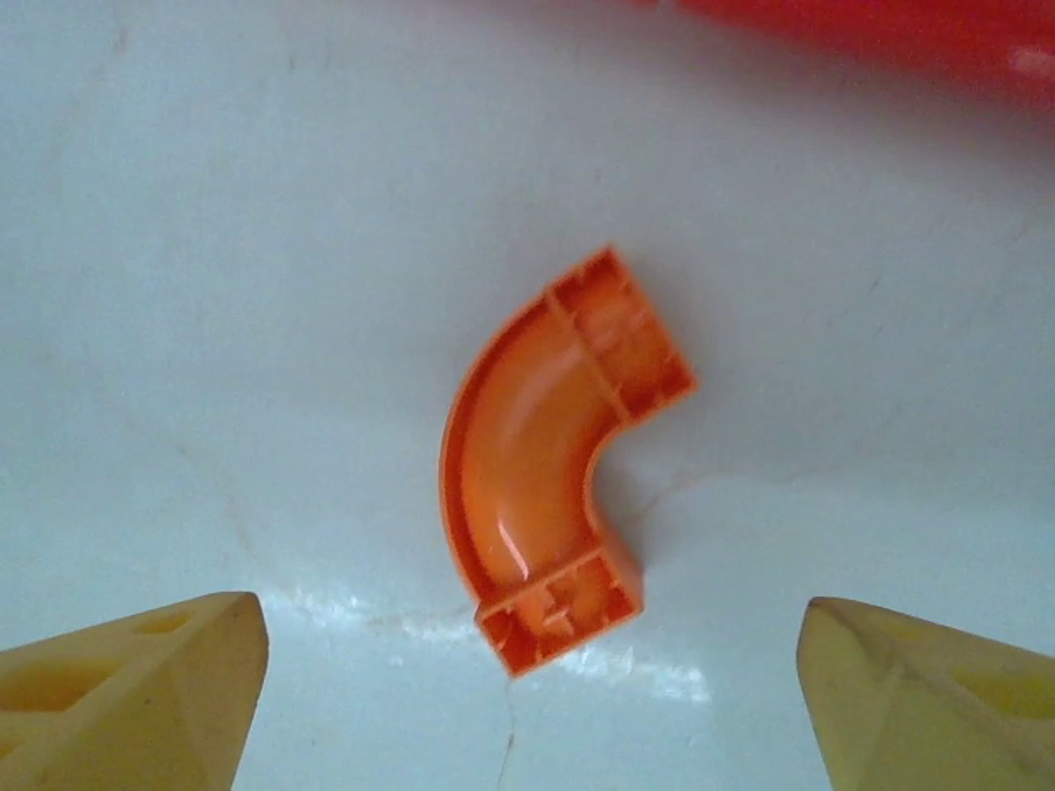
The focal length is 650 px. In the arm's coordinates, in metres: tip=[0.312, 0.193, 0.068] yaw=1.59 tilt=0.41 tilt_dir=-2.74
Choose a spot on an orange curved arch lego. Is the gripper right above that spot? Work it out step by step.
Orange curved arch lego: at (584, 363)
Going straight down, the gripper lands at: (562, 545)
Offset right in the image ≈ 0.004 m
Offset up in the image ≈ 0.037 m
Image right, in the arm's axes = (cos(yaw), sin(yaw)) = (cos(1.59), sin(1.59)) = (-0.019, 1.000)
Image up, in the arm's axes = (-sin(yaw), cos(yaw)) = (-1.000, -0.019)
Move = offset right × image right + offset up × image up = 0.004 × (-0.019, 1.000) + 0.037 × (-1.000, -0.019) = (-0.037, 0.003) m
New position = tip + move = (0.312, 0.193) + (-0.037, 0.003) = (0.275, 0.196) m
Length of the move = √((-0.037)² + 0.003²) = 0.037 m
Lined up (within 0.02 m)? 0.037 ≥ 0.02, so no
